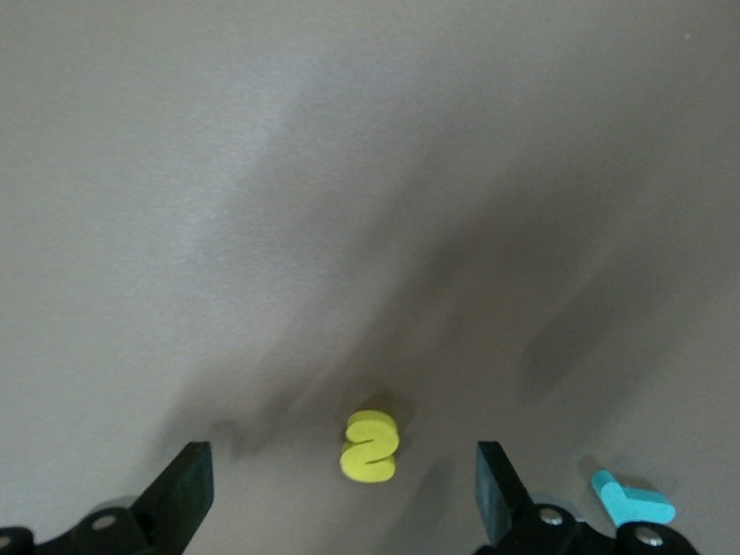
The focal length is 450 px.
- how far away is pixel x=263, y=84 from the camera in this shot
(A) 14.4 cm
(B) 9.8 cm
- A
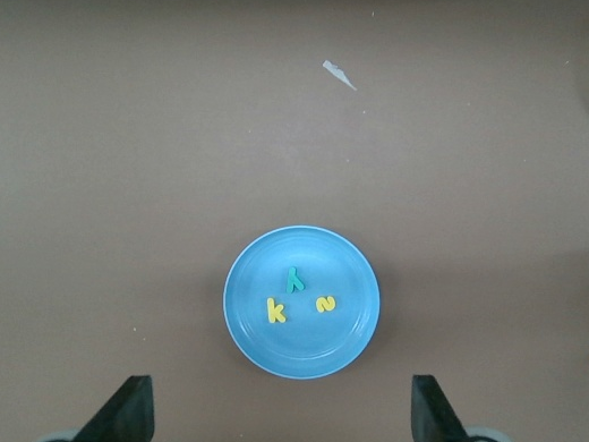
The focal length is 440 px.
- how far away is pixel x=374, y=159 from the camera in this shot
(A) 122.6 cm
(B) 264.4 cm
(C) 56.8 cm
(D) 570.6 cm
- C
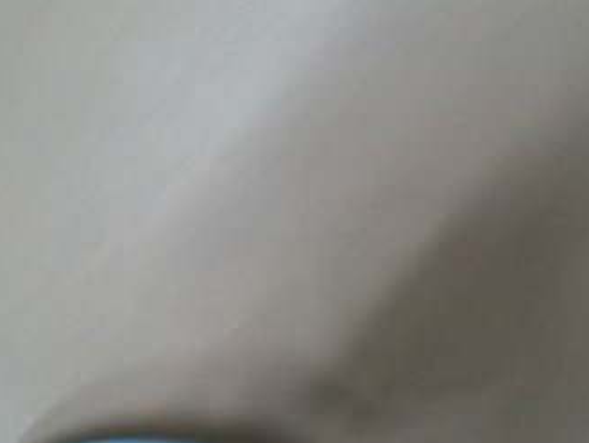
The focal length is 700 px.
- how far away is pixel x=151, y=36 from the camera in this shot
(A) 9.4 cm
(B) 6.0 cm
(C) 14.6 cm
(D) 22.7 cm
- D
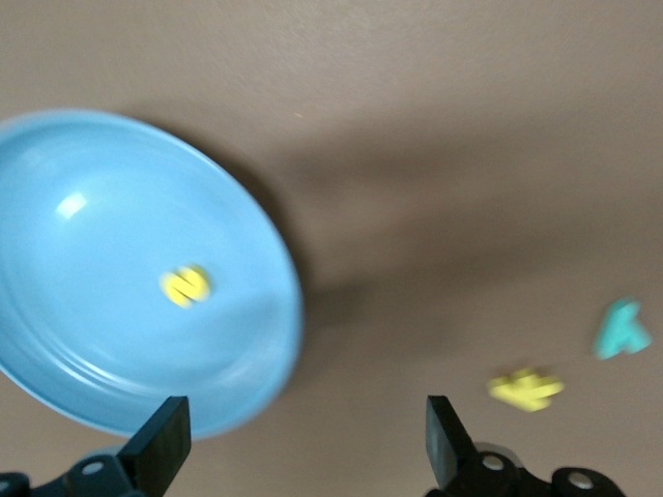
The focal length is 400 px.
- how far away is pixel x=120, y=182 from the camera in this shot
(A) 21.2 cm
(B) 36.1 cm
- A
